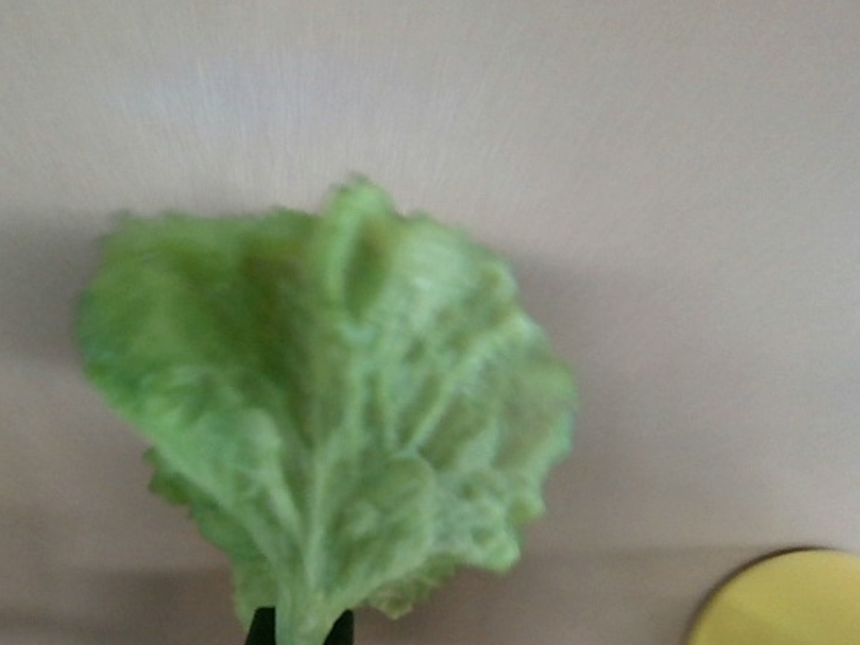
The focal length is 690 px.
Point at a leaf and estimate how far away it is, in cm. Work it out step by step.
Position in the image: (331, 419)
Edge pixels: (228, 216), (454, 571)
Span in the image = √((454 - 228)² + (571 - 216)²) = 421 px
Real span ≈ 9.7 cm
Depth = focal length · real span / span in the image = 690 · 9.7 / 421 = 15.9 cm
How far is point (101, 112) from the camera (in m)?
0.150
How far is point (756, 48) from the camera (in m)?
0.156
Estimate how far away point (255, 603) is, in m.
0.159
